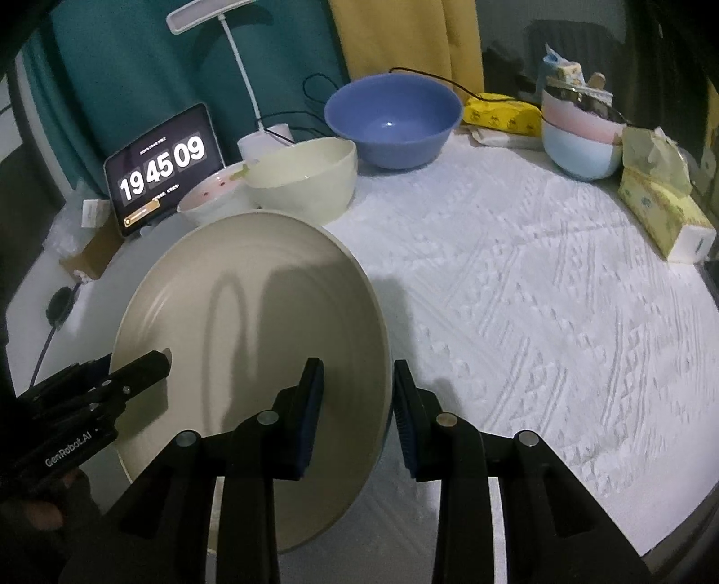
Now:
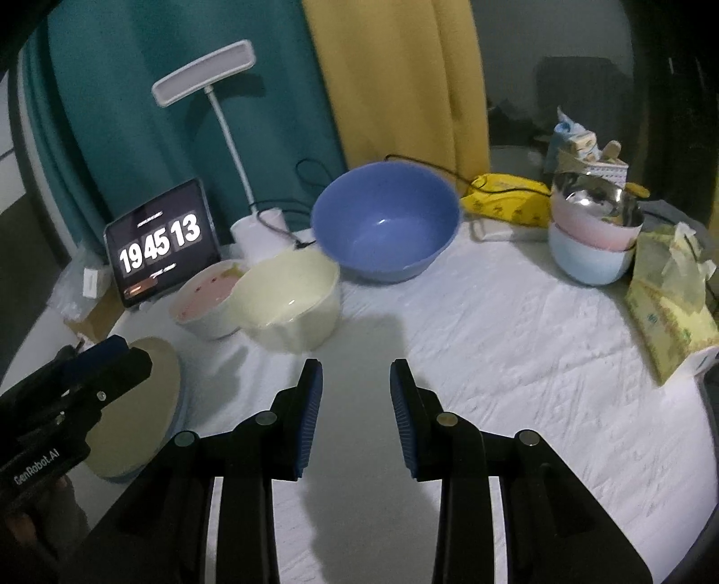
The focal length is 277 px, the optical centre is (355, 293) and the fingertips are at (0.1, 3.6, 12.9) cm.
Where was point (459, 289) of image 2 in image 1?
[465, 175]
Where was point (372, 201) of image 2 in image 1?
[379, 104]
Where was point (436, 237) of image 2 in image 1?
[440, 126]
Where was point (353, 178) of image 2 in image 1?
[361, 84]
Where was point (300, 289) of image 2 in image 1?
[315, 162]
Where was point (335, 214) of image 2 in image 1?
[346, 112]
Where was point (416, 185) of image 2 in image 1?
[419, 90]
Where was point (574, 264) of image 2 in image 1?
[567, 156]
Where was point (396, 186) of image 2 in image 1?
[400, 91]
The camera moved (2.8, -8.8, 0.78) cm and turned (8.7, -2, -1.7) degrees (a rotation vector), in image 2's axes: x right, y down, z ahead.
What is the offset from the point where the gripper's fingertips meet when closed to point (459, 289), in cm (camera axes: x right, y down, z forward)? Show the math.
Match in image 1: (465, 175)
Lens distortion: too large to triangulate
Depth by eye ~ 29.4 cm
Right of the camera ~ 11.6 cm
Down from the camera ~ -0.5 cm
Offset = (right, down, depth) - fingertips = (11.6, -0.5, 29.4) - (0.1, 3.6, 12.9) = (11.5, -4.1, 16.5) cm
Would the fingertips close on that exact spot? no
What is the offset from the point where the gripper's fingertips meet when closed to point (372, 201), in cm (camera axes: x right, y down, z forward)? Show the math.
Match in image 1: (379, 104)
Lens distortion: too large to triangulate
Depth by eye ~ 33.9 cm
Right of the camera ~ 2.1 cm
Down from the camera ~ -11.7 cm
Offset = (right, down, depth) - fingertips = (2.1, -11.7, 33.9) - (0.1, 3.6, 12.9) = (2.0, -15.3, 21.0) cm
Would the fingertips close on that exact spot? no
